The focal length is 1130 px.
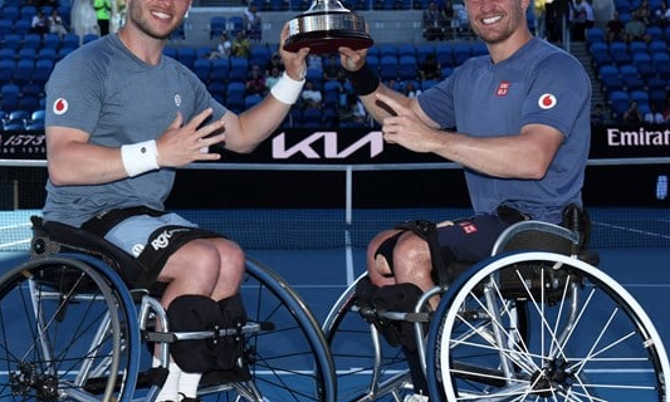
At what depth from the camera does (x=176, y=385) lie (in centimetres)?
347

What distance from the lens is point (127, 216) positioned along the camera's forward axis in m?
3.64

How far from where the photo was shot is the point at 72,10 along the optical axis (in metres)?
24.6

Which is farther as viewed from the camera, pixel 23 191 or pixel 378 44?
pixel 378 44

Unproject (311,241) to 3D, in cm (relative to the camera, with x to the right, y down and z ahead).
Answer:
(-27, 45, 1261)

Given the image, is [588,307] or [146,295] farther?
[588,307]

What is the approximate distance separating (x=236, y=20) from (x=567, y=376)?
2057 cm

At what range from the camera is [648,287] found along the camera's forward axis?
8.56 meters

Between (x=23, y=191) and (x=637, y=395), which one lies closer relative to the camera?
(x=637, y=395)

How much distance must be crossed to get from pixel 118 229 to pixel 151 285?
0.24 meters

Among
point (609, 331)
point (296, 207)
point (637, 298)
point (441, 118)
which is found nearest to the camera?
point (441, 118)

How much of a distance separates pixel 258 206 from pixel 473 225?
47.1 feet

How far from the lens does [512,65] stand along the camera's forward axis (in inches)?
149

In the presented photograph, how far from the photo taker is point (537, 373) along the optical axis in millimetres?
3334

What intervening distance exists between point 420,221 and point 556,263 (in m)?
0.45

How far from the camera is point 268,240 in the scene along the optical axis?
41.9ft

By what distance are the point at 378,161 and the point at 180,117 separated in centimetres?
1395

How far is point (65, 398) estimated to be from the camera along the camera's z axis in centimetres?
331

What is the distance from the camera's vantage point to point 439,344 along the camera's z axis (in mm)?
3066

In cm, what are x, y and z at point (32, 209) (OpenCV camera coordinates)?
(-510, 14, 1901)

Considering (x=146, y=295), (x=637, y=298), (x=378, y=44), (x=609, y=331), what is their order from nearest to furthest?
(x=146, y=295) → (x=609, y=331) → (x=637, y=298) → (x=378, y=44)

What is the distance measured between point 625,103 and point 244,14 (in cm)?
805

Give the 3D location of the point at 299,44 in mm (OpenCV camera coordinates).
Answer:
(-121, -540, 3897)
